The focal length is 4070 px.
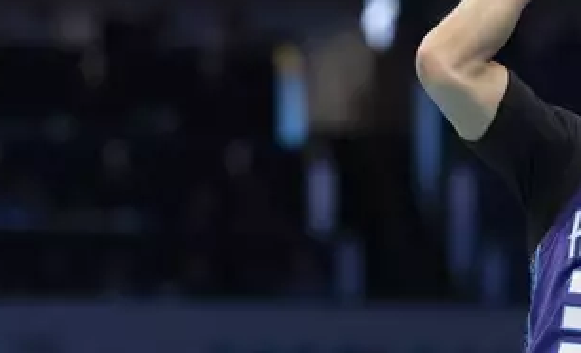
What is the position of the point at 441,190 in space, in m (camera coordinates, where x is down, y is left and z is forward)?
(0.10, -1.04, 28.07)

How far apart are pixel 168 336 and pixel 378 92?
1115 centimetres

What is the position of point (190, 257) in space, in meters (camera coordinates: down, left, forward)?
(0.50, 0.62, 25.23)

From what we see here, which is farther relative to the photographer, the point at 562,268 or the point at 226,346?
the point at 226,346

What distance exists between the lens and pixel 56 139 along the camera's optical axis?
1077 inches

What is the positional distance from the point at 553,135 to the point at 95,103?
20344mm

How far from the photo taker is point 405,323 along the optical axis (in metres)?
24.3

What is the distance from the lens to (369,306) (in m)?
24.3

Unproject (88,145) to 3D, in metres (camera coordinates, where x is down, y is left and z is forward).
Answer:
(-0.21, 1.35, 27.26)

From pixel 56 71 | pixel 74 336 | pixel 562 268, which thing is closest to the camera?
pixel 562 268

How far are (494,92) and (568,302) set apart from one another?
475mm

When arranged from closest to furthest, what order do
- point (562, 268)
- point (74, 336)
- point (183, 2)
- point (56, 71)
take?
1. point (562, 268)
2. point (74, 336)
3. point (56, 71)
4. point (183, 2)

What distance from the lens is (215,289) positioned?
2474 centimetres

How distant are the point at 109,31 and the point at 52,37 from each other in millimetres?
734

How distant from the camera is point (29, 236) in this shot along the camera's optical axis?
2513 cm

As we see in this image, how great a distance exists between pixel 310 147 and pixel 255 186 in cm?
149

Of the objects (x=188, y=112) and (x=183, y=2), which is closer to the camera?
(x=188, y=112)

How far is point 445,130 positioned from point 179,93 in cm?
205

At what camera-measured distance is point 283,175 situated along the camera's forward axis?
89.8 feet

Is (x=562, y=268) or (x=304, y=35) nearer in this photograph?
(x=562, y=268)

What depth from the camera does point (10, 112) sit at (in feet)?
92.6

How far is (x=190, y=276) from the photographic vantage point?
82.0 feet

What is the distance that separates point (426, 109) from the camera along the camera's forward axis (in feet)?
105
